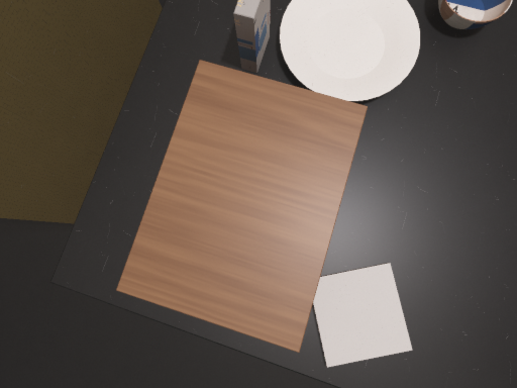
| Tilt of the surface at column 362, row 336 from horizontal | 0° |
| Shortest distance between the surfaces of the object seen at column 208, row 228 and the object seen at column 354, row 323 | 5 mm |
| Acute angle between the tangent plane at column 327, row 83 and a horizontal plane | 25° |
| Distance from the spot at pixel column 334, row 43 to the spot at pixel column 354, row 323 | 366 mm |
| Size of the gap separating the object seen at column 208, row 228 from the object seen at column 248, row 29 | 57 mm |
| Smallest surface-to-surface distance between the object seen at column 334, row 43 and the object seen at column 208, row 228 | 40 mm |
